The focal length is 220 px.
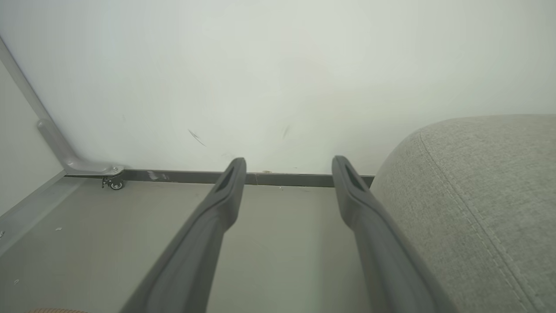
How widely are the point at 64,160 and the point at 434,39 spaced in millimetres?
1091

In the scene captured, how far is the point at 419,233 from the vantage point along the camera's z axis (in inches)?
7.97

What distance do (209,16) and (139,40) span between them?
0.189m

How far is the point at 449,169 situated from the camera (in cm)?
20.6

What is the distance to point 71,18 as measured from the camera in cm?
51.5

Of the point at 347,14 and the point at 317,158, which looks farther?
the point at 317,158

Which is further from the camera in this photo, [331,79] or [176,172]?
[176,172]

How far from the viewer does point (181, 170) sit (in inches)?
28.86

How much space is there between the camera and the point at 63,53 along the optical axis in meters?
0.565

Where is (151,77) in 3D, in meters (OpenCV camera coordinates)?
(-0.322, -0.202, 0.568)

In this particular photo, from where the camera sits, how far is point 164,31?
1.660 feet

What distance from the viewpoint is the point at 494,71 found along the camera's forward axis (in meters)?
0.445

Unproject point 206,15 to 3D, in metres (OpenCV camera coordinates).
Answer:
(-0.149, -0.295, 0.476)

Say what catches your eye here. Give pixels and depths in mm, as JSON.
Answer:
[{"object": "dark skirting strip", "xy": [286, 179], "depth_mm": 689}, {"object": "small caster", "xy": [113, 184], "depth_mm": 728}, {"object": "seat", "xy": [479, 197], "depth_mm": 169}]

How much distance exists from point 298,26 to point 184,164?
1.710 ft

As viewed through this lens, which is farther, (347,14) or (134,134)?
(134,134)

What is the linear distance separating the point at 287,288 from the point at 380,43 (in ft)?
1.784

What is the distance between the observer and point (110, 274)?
0.486 meters
